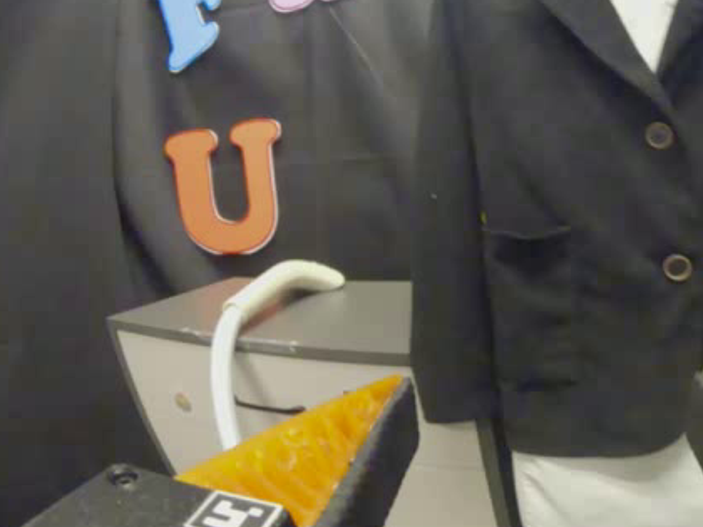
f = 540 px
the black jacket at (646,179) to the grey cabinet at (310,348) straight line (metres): 0.376
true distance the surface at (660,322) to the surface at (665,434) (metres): 0.118
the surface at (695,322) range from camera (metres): 0.373
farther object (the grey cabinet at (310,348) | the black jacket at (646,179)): grey cabinet
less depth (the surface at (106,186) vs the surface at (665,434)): surface at (665,434)
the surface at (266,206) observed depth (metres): 1.047
